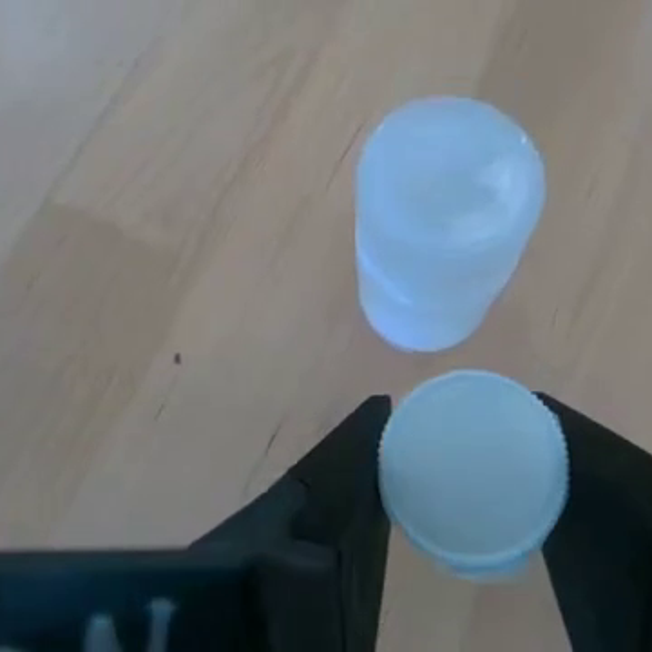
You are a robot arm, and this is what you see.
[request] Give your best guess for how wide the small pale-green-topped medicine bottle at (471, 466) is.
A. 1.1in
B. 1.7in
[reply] A
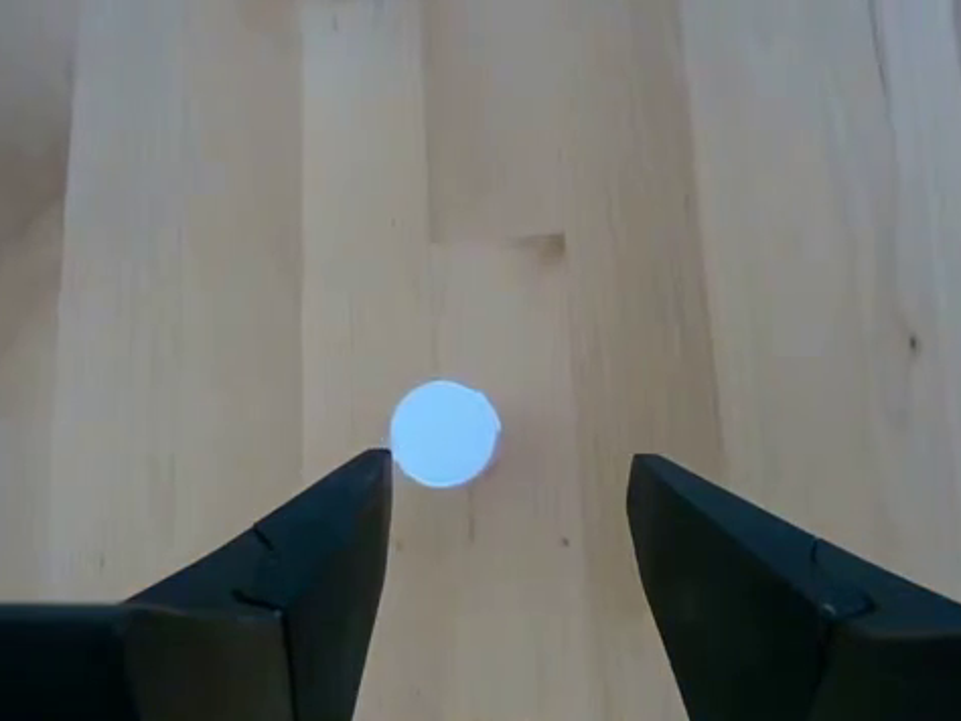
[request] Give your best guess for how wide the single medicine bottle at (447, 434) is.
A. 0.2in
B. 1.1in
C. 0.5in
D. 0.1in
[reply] B
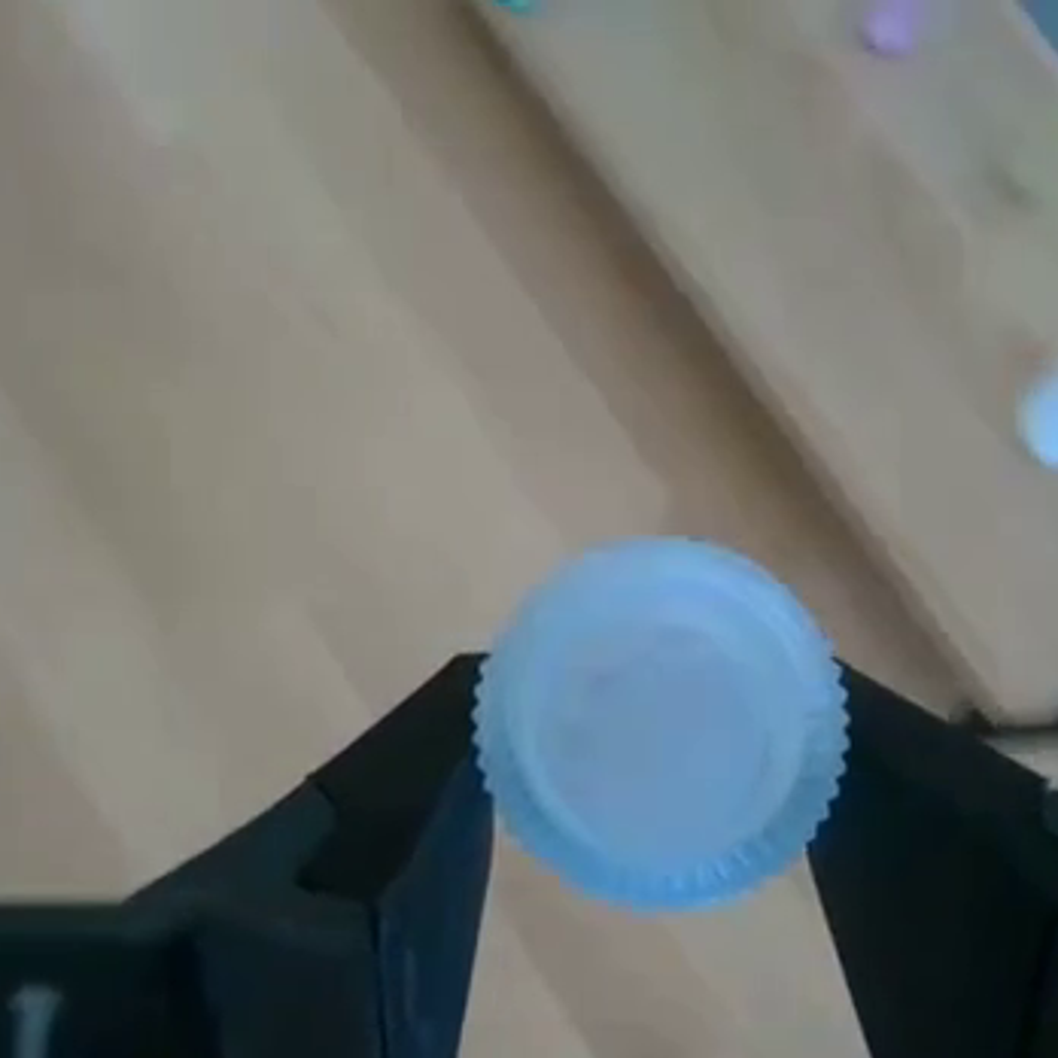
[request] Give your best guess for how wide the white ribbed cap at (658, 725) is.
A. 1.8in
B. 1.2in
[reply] B
